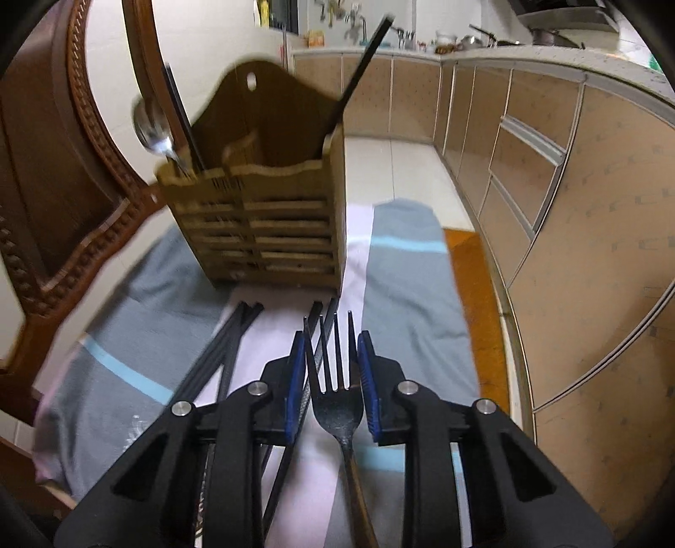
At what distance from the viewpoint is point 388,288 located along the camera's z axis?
230mm

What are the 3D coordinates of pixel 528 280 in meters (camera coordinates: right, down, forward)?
(0.534, 0.018, 0.569)

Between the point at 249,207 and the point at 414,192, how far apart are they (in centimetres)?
124.0

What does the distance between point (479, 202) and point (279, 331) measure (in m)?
1.05

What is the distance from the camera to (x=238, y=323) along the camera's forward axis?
21.5cm

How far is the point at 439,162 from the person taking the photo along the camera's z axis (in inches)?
61.95

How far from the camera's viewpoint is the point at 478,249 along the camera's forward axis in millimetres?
278

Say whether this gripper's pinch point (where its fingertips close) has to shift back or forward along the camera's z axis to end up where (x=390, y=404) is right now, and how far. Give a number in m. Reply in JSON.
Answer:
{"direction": "back", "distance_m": 0.057}

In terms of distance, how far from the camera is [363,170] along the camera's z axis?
1.44 m

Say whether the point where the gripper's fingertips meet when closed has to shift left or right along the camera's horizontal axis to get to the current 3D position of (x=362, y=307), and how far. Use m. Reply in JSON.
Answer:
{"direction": "right", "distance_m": 0.023}

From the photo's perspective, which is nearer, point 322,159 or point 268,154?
point 322,159

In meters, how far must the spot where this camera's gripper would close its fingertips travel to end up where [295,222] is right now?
0.09

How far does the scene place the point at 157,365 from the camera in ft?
0.61

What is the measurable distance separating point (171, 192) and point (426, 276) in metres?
0.23

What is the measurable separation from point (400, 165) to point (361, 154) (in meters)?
0.30

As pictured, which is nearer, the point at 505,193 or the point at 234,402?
the point at 234,402

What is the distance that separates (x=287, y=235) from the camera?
19.2cm

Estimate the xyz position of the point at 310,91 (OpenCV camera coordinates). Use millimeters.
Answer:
(-18, -136, 159)

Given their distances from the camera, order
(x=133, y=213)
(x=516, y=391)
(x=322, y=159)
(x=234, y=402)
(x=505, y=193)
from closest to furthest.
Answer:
(x=234, y=402) → (x=322, y=159) → (x=133, y=213) → (x=516, y=391) → (x=505, y=193)

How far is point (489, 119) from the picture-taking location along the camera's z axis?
766 mm

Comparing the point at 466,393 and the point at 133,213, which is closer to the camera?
the point at 466,393

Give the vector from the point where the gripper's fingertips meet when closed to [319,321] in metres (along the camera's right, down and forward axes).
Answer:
(-0.014, 0.002, 0.084)

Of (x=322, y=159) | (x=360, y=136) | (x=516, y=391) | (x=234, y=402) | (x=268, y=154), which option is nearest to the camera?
(x=234, y=402)

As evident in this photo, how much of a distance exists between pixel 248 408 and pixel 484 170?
112.8 cm

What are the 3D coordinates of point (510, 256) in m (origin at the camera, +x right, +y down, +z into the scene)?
(0.555, -0.056, 0.684)

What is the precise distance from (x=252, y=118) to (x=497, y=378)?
288mm

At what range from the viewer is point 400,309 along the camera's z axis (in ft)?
0.70
